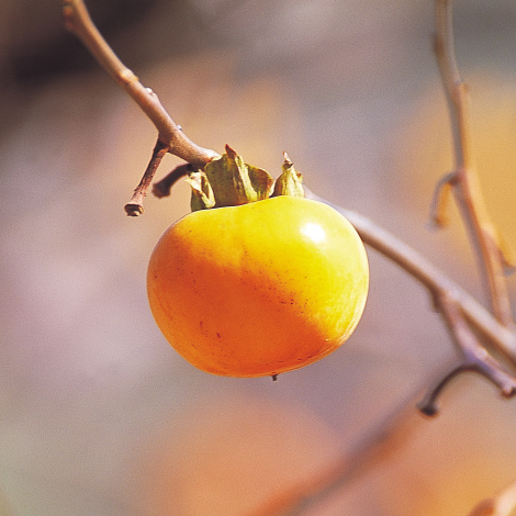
Give the depth of the persimmon fruit at pixel (x=257, y=280) relative to the camera. Report lengths in mm. Digits only.
Answer:
228
will need to grip the persimmon fruit at pixel (x=257, y=280), how wide is it
Report lengths in mm. Digits only.
Answer:
57
The green calyx — how long is it, in mm? Digits only.
Answer:
30
